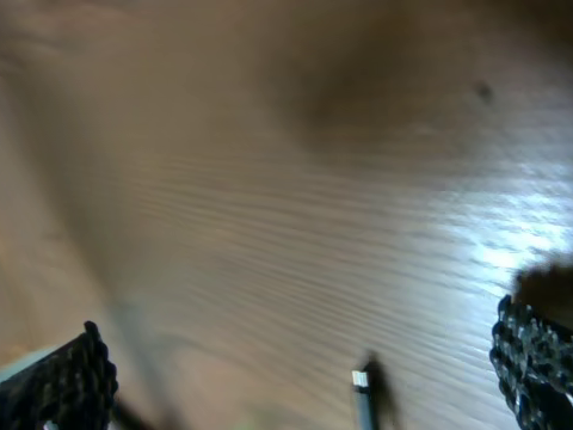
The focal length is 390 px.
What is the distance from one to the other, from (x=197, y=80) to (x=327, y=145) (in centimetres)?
5.9

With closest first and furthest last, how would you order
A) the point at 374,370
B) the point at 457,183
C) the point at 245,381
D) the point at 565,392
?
the point at 565,392 < the point at 457,183 < the point at 374,370 < the point at 245,381

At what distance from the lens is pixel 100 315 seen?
1.181 feet

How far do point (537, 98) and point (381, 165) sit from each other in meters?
0.038

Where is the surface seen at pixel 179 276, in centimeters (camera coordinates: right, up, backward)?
(-5.8, -3.4, -21.2)

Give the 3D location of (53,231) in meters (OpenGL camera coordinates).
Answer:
(-0.216, -0.015, -0.358)

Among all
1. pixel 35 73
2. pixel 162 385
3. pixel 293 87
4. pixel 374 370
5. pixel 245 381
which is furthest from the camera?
pixel 162 385

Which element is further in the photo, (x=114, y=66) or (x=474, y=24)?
(x=114, y=66)

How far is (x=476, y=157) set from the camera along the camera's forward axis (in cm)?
8.6

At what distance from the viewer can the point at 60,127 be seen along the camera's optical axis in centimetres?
24.6

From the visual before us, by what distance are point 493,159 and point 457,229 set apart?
0.020 metres

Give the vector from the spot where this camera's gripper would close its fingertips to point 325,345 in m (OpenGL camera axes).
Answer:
(0.015, -0.016, -0.054)

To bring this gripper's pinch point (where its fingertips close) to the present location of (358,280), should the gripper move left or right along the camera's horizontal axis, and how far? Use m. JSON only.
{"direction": "right", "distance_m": 0.023}

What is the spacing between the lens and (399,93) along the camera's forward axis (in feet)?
0.302

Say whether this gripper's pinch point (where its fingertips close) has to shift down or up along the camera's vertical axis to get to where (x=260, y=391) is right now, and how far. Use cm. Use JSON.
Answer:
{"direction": "down", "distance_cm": 5.7}

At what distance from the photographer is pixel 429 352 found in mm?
116

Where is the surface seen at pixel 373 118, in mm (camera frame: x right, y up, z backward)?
(22, 25, -99)

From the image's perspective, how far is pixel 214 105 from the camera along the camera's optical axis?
138mm

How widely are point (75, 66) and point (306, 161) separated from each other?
0.496 ft

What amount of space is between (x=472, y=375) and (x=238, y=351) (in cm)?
12.2

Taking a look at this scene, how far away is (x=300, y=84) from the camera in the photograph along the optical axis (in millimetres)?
110

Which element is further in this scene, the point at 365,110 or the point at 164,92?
the point at 164,92

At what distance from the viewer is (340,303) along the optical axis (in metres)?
0.134

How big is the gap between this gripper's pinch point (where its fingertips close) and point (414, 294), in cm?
4.2

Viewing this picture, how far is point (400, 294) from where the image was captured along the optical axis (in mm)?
115

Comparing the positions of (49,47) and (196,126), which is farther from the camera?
(49,47)

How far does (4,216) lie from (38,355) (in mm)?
432
